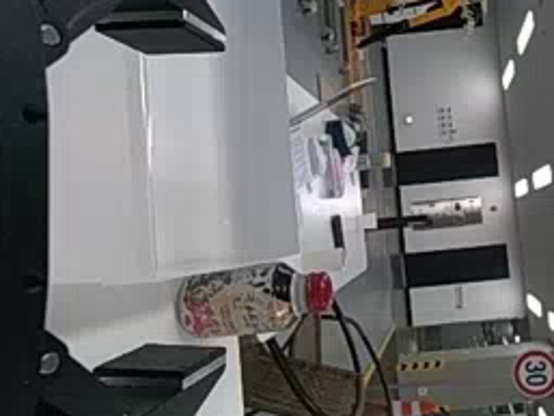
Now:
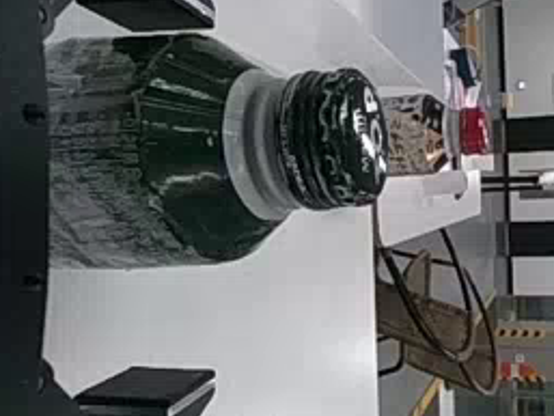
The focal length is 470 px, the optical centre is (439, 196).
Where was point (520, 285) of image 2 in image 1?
[419, 315]
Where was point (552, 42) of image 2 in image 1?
[436, 79]
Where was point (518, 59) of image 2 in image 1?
[404, 95]
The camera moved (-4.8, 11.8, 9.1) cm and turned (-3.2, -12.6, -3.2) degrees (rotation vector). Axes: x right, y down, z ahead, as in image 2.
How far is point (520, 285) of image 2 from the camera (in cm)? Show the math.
In image 1: (419, 315)
Lens distortion: small
Corrected for the turn = (419, 315) rotated by (3.2, 12.6, 3.2) degrees = (517, 290)
Shift in y = 290 − 285 = 5 px, too small to triangulate
Depth by eye ≈ 730.1 cm
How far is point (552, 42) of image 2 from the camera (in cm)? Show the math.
In image 1: (436, 79)
Lens distortion: small
Corrected for the turn = (436, 79) rotated by (3.2, 12.6, 3.2) degrees = (549, 50)
Shift in y = 50 − 42 = 8 px, too small to triangulate
Depth by eye ≈ 714.8 cm
